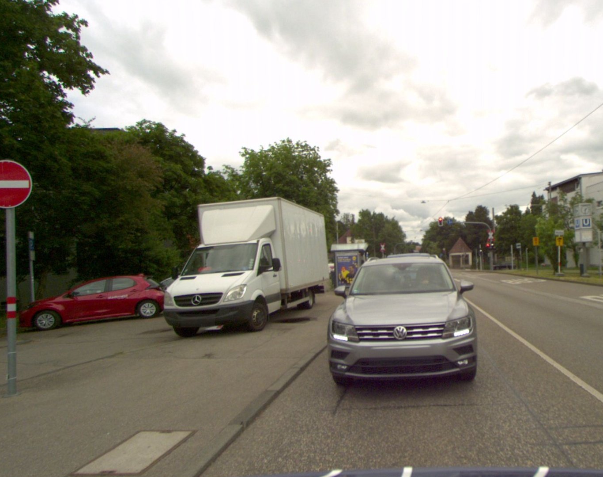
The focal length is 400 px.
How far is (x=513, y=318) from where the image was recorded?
385 inches

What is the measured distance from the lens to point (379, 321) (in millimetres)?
4515

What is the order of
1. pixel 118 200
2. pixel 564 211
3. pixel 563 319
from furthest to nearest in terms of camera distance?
pixel 564 211
pixel 118 200
pixel 563 319

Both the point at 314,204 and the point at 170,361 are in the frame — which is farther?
the point at 314,204

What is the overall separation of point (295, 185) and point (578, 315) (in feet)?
135

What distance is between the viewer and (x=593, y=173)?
1598 inches

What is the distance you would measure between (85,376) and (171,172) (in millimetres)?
19911

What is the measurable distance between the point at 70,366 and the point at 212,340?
8.44 feet

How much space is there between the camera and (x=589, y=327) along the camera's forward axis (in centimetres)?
778

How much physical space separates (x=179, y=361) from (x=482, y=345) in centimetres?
551

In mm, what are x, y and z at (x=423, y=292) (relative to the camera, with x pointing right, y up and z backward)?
(1852, -814, -5772)

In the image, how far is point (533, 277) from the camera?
85.1 feet

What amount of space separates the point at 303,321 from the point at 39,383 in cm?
627

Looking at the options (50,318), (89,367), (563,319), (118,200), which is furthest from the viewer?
(118,200)

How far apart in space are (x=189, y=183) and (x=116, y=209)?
8419 millimetres

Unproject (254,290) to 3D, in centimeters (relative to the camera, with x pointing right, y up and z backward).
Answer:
(-94, -121, -985)

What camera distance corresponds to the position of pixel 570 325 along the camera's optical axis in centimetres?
822

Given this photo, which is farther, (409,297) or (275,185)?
(275,185)

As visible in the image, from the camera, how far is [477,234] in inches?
2883

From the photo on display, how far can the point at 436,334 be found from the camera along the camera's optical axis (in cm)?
427

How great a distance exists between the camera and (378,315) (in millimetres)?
4719

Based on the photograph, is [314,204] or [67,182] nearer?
[67,182]

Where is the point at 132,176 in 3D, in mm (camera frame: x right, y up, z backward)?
(-6021, 2285, -17825)
